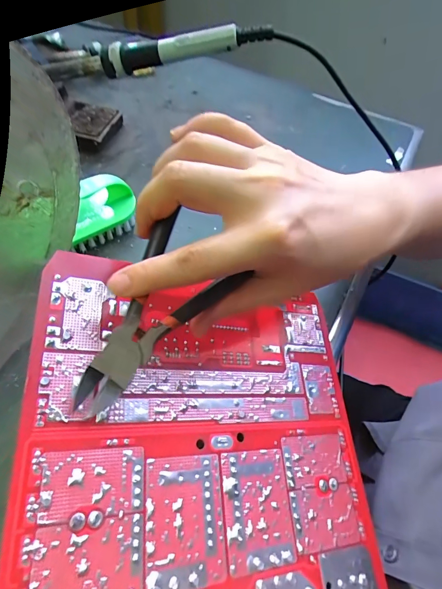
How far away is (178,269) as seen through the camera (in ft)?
0.518

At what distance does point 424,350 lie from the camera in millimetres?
1057

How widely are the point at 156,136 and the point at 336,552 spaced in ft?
1.385

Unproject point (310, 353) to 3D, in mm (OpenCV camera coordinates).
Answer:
(61, 40, 244)

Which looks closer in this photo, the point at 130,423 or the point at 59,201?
the point at 130,423

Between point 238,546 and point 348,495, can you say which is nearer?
point 238,546

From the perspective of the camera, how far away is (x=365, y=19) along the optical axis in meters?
0.278

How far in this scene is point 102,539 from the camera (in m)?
0.149

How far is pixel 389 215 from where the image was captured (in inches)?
7.64

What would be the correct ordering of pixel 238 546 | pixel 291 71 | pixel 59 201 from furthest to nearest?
pixel 291 71
pixel 59 201
pixel 238 546

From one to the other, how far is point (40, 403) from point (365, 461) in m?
0.319

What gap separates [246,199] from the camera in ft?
0.515

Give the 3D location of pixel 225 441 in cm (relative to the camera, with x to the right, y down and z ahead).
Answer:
(0.2, 7.9, 19.1)

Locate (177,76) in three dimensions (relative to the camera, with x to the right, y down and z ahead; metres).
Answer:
(-0.060, -0.300, 0.490)

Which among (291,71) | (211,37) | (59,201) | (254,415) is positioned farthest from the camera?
(291,71)

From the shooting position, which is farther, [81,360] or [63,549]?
[81,360]

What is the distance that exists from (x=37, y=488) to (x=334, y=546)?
15.5cm

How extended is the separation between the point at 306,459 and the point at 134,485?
0.101 metres

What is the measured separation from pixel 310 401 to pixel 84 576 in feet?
0.481

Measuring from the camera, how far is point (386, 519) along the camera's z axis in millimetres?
268

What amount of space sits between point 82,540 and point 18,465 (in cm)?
4.1

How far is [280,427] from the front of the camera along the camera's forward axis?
0.210m

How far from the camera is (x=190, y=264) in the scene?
0.157 metres
